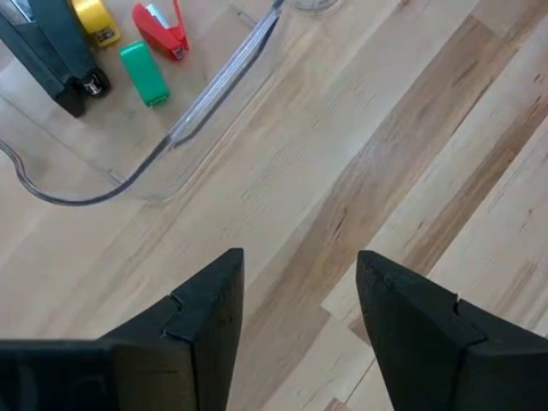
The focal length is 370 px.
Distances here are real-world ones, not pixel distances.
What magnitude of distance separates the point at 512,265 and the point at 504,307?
0.030 metres

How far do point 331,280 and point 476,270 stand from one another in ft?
0.331

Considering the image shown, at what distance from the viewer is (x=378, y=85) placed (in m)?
0.263

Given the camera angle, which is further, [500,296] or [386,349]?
[500,296]

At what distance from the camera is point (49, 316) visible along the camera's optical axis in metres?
0.239

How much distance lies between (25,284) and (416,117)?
0.950 ft

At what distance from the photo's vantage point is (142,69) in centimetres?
23.3

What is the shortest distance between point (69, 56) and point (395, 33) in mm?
218

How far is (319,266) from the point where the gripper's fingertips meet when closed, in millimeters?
144

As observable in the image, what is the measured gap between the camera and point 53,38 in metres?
0.219

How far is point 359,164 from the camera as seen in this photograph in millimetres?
257

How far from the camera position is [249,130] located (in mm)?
256

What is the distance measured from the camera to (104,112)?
0.252 meters

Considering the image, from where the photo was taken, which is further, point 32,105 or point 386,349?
point 32,105

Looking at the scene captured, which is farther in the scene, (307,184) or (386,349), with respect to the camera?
(307,184)

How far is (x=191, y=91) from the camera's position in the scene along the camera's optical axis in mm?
256

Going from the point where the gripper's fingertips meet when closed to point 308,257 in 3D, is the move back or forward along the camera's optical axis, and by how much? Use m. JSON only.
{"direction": "forward", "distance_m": 0.141}

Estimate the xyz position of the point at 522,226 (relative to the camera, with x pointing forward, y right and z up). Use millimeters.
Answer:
(258, 173, -15)

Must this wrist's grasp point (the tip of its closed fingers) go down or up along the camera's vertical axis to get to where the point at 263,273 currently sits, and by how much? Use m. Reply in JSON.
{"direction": "down", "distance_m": 0.026}

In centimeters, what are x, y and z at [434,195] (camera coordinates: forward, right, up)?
(25.8, 11.1, 0.7)

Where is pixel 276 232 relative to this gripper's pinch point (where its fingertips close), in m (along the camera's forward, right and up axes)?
(0.141, -0.007, 0.002)

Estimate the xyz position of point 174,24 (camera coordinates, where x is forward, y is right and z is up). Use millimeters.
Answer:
(254, -69, 125)

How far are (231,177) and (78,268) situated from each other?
0.389ft

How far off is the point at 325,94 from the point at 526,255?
17.9 cm

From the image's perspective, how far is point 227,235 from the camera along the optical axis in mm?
249
